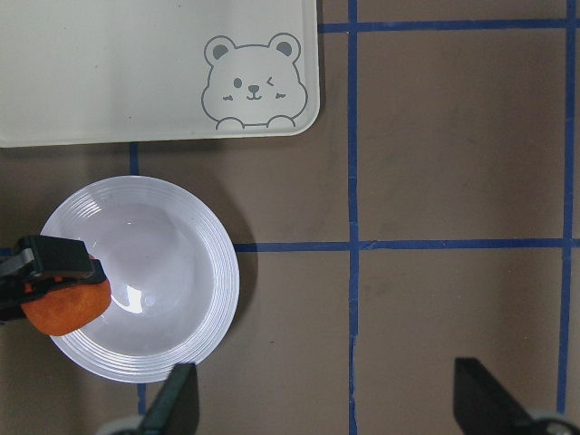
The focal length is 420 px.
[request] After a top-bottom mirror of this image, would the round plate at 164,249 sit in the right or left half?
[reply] left
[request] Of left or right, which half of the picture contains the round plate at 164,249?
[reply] left
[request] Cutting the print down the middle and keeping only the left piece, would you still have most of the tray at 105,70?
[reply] yes
